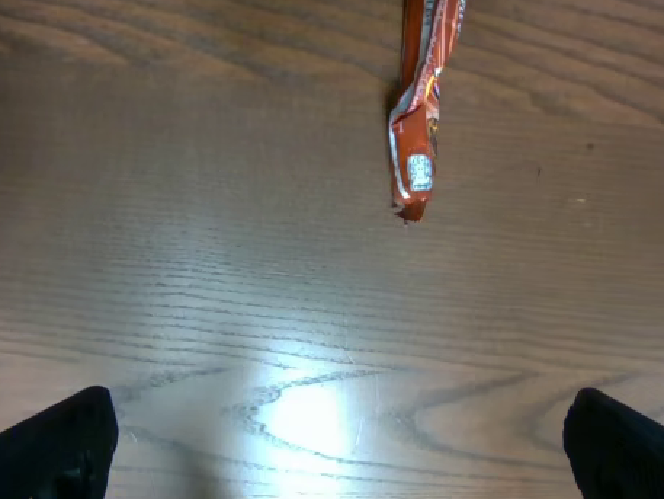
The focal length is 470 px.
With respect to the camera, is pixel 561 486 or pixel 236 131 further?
pixel 561 486

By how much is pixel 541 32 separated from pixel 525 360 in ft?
0.719

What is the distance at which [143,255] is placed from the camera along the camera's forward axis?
0.944 feet

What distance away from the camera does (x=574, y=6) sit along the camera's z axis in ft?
0.930

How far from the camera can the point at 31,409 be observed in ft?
0.992

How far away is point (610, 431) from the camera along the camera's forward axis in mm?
79

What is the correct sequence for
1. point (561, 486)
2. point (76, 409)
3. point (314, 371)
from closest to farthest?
1. point (76, 409)
2. point (314, 371)
3. point (561, 486)

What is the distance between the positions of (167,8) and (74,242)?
14.4cm

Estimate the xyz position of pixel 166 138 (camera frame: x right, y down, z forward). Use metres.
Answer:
(-0.096, -0.064, 0.273)

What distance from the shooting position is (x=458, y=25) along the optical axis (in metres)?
0.254

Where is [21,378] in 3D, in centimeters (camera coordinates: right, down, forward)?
(-19.5, 8.1, 29.7)

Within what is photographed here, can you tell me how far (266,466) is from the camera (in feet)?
1.092

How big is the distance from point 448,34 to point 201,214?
17.4 cm

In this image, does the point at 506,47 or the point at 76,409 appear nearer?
the point at 76,409

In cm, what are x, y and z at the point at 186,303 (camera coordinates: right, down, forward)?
(-9.1, 3.4, 29.8)

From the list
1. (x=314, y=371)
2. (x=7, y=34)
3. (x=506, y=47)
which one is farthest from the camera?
(x=314, y=371)

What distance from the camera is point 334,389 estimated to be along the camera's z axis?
1.066 ft

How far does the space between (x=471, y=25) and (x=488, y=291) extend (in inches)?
6.69

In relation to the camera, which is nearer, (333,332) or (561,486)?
(333,332)

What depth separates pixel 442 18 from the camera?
0.819 ft

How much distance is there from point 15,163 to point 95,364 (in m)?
0.129

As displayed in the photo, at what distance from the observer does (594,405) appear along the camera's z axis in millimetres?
85

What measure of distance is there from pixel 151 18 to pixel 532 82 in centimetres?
22.8
